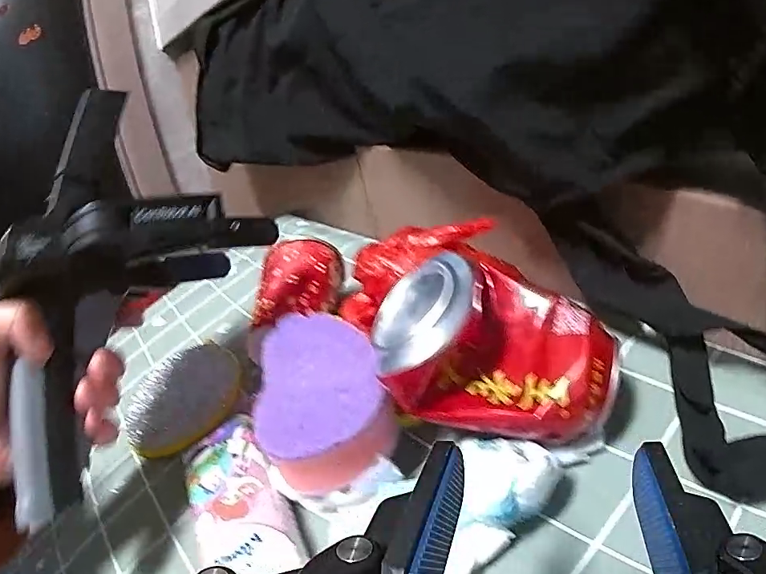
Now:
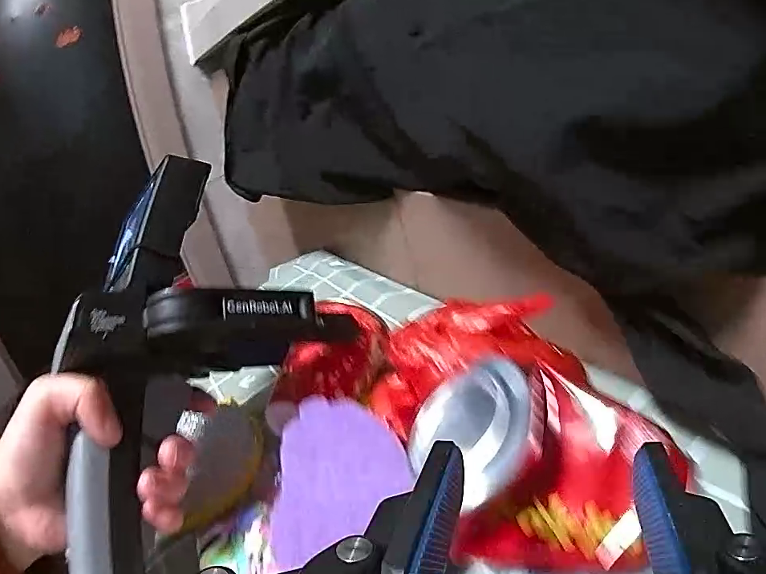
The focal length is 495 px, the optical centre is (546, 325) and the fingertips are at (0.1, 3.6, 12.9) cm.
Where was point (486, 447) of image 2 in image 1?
[434, 313]
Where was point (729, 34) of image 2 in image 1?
out of view
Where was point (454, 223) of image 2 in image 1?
[408, 172]
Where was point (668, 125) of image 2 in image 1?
[581, 63]
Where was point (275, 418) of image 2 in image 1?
[254, 346]
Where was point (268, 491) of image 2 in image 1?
[250, 403]
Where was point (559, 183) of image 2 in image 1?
[496, 118]
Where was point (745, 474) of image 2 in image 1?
[670, 360]
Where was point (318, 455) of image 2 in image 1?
[294, 356]
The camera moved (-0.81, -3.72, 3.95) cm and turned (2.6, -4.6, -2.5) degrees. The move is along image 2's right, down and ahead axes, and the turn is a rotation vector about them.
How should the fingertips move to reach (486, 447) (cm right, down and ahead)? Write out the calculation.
Match in image 1: (434, 313)
Lens distortion: small
Without the rotation = (434, 313) rotated by (-2.6, 4.6, 2.5) degrees = (475, 332)
Shift in y = 332 - 447 = -115 px
Pixels from centre = 332 - 325 = 7 px
Depth = (focal length × move down - pixels from centre × move ahead) / shift = (495 × (-3.72) - 7 × 3.95) / (-115) = (-1841.4 - 27.65) / (-115) = -1869.05 / (-115) = 16.3 cm
Right of the camera = (x - centre x) × depth / focal length = (486 - 546) × 16.3 / 495 = -2.0 cm
Down from the camera = (y - centre y) × depth / focal length = (447 - 325) × 16.3 / 495 = 4.0 cm
Offset = (right, down, depth) - fingertips = (-2.0, 4.0, 16.3) - (0.1, 3.6, 12.9) = (-2.1, 0.4, 3.4) cm
If I closed now, would that point be between the fingertips? no
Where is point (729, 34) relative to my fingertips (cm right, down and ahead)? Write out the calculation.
Match in image 1: out of view, so can't triangulate
Depth by eye ≈ 14.0 cm
Right of the camera ≈ 6.3 cm
Down from the camera ≈ -10.0 cm
Offset = (right, down, depth) - fingertips = (6.3, -10.0, 14.0) - (0.1, 3.6, 12.9) = (6.2, -13.6, 1.1) cm
If I closed now, would that point be between the fingertips? no
